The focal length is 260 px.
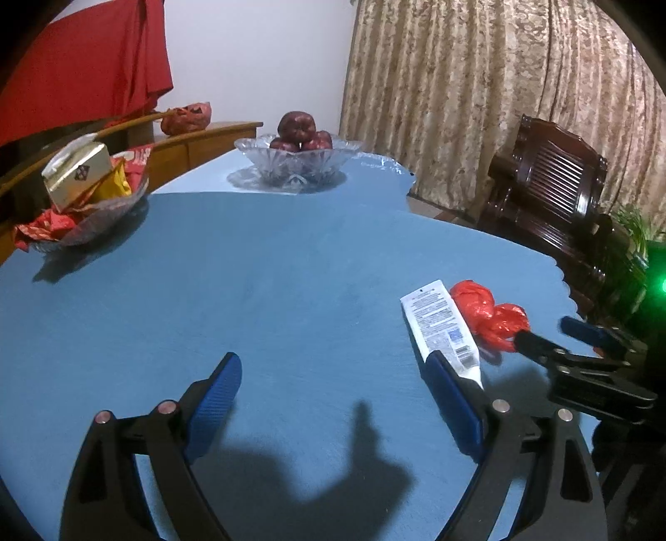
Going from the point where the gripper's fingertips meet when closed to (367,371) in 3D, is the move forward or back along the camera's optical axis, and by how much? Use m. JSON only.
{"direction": "forward", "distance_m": 0.056}

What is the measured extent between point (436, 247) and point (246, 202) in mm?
295

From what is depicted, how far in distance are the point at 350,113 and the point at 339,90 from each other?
259 mm

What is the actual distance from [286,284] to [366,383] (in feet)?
0.418

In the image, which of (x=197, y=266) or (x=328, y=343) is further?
(x=197, y=266)

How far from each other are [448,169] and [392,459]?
2.114 m

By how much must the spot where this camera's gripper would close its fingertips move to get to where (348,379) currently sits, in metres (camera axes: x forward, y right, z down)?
(0.049, 0.011, 0.037)

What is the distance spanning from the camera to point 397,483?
119 millimetres

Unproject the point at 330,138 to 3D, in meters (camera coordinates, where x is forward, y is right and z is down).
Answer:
(0.507, -0.006, -0.323)

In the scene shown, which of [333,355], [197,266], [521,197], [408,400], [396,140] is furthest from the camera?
[396,140]

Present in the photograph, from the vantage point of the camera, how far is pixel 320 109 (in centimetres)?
183.3

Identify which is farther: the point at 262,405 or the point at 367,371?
the point at 367,371

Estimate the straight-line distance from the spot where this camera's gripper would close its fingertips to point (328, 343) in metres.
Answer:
0.075

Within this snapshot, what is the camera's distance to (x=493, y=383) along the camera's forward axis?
178mm

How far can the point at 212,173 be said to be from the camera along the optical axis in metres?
0.551

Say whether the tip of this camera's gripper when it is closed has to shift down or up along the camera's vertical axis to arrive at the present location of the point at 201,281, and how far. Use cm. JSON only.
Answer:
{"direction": "up", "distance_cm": 3.6}

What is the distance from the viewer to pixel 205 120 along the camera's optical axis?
916 mm

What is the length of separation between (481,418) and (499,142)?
80.57 inches

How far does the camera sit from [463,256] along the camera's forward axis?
31.7cm

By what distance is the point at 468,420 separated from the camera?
6.7 cm

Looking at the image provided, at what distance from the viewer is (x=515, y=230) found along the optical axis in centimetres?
95.3

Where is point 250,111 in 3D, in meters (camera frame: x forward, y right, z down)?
(1.384, -0.564, -1.167)

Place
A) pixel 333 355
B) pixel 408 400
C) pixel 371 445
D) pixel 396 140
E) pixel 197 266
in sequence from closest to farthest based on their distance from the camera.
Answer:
1. pixel 371 445
2. pixel 408 400
3. pixel 333 355
4. pixel 197 266
5. pixel 396 140

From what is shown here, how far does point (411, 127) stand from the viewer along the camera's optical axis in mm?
1747

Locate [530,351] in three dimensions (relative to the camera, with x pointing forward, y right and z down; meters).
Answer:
(0.140, 0.144, 0.050)

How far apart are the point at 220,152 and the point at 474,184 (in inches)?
70.16

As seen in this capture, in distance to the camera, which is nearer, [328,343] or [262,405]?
[262,405]
